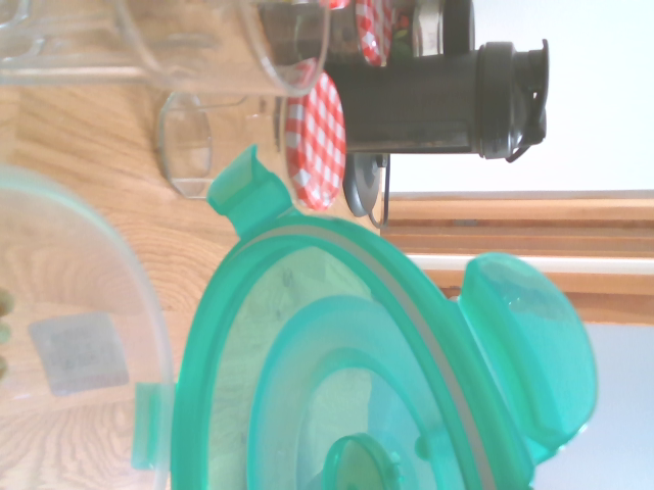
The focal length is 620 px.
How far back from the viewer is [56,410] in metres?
0.301

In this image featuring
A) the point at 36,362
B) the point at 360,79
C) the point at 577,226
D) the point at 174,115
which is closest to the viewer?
the point at 36,362

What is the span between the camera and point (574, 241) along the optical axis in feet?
5.571

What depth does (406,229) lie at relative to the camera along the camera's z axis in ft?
5.919

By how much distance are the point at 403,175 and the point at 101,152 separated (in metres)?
0.791

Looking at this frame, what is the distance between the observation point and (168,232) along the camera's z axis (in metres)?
0.388

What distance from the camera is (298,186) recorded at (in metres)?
0.346

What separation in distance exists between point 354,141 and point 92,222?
0.921 feet

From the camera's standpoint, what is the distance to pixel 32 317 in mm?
285

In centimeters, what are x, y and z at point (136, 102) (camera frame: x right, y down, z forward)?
(-10.9, -7.8, 35.5)

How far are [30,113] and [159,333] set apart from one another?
155mm

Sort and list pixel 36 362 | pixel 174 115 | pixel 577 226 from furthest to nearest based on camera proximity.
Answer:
pixel 577 226 → pixel 174 115 → pixel 36 362

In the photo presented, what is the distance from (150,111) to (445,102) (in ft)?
0.814

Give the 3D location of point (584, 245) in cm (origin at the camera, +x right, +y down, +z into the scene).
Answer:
(69.4, 1.7, 169.4)

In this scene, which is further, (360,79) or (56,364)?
(360,79)

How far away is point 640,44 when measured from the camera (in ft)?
2.591

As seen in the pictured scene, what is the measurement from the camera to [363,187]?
785 millimetres

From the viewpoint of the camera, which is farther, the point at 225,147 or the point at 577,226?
the point at 577,226

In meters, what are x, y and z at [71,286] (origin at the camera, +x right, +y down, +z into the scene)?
(-0.127, 0.023, 0.308)

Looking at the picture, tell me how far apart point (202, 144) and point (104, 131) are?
8.7 cm

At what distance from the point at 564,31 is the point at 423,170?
32.7 centimetres

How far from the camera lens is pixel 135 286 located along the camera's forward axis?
35.8 centimetres

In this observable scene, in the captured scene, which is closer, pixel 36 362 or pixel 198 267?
pixel 36 362
